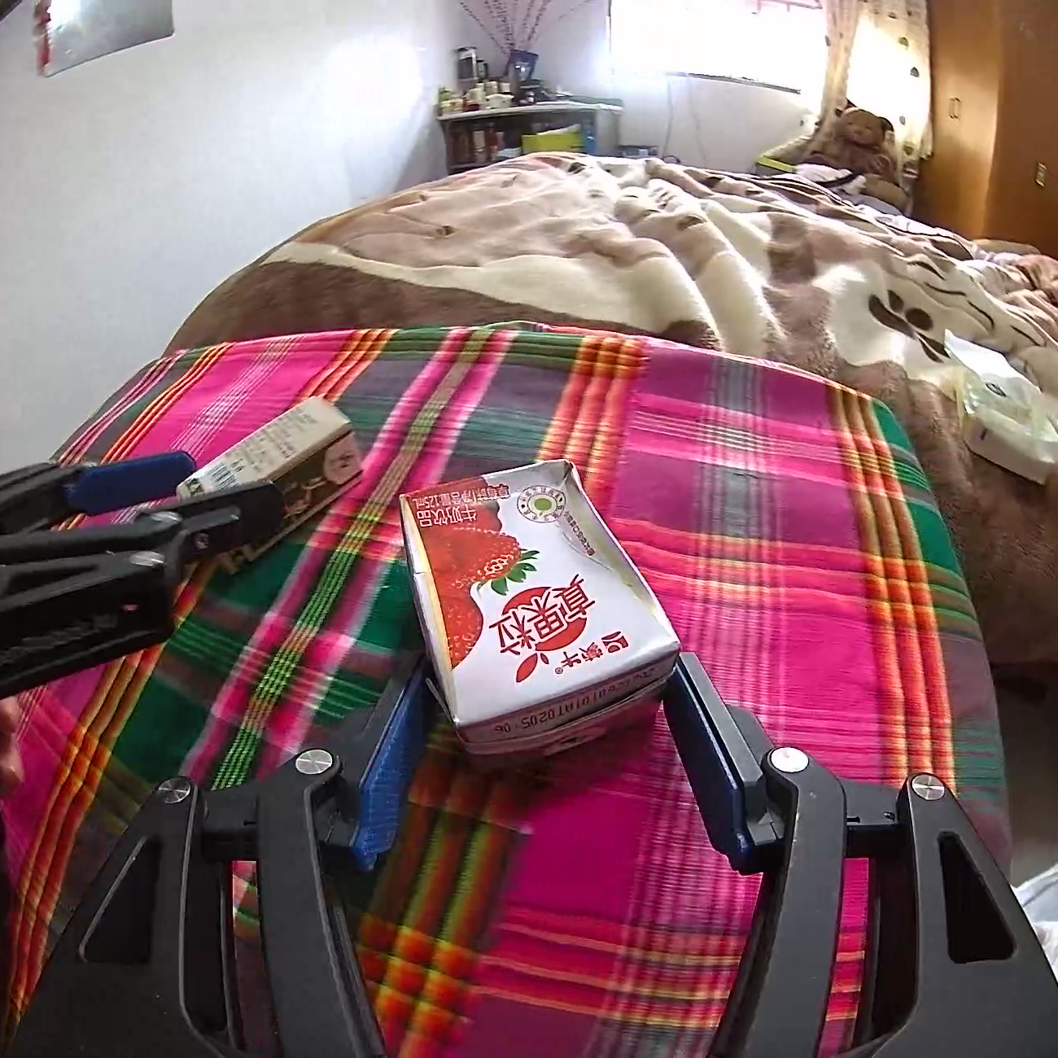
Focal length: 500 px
Tell me the width of the strawberry milk carton located at (544,626) in the real world. Answer in a sentence.
I'd put it at 5.0 cm.
